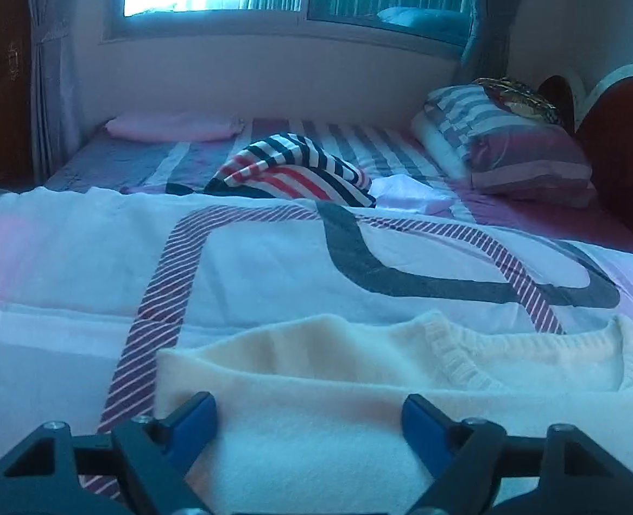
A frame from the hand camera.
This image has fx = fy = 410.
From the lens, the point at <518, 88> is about 134 cm away.
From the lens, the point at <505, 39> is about 153 cm away.
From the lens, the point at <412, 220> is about 33 cm away.
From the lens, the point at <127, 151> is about 124 cm away.
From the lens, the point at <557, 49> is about 155 cm away.
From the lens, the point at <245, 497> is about 11 cm away.
